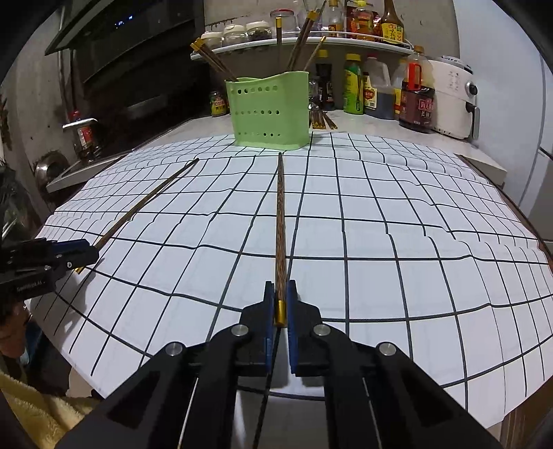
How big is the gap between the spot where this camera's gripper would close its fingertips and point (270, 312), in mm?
36

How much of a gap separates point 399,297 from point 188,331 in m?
0.14

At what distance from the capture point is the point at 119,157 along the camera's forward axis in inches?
20.72

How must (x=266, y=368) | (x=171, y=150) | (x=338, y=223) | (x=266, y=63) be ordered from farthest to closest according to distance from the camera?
(x=266, y=63)
(x=171, y=150)
(x=338, y=223)
(x=266, y=368)

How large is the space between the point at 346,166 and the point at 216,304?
239 mm

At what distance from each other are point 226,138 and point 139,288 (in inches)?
15.69

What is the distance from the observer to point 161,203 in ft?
0.77

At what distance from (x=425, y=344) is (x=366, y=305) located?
4.8 cm

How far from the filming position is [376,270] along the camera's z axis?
139mm

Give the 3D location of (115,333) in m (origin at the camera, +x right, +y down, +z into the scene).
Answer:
(-0.118, 0.070, 0.108)

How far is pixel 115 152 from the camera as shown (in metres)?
0.56

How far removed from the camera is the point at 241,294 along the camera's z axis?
134 millimetres

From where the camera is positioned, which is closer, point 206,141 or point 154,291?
point 154,291

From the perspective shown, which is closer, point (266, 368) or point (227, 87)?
point (266, 368)

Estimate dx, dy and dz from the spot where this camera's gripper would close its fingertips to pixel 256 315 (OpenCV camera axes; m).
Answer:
(-0.011, -0.001, -0.038)

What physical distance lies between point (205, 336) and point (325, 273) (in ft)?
0.29

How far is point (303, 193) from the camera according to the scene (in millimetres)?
224

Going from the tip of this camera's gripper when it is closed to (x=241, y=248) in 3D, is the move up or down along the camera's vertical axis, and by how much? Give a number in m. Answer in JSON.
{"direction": "up", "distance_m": 0.027}

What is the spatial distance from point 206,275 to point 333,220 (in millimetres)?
115

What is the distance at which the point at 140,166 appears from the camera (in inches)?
14.00

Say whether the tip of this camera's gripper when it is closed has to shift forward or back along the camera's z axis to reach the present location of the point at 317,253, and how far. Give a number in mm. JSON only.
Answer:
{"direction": "forward", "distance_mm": 27}

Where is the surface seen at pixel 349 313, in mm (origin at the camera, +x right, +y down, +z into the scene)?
(43, 47, 118)

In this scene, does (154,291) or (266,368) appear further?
(154,291)

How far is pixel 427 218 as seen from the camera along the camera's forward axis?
0.581 feet

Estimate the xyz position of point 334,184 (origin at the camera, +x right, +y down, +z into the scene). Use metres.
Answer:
(0.063, -0.060, 0.235)

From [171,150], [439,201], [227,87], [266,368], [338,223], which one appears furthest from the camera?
[171,150]

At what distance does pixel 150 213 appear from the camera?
0.22 meters
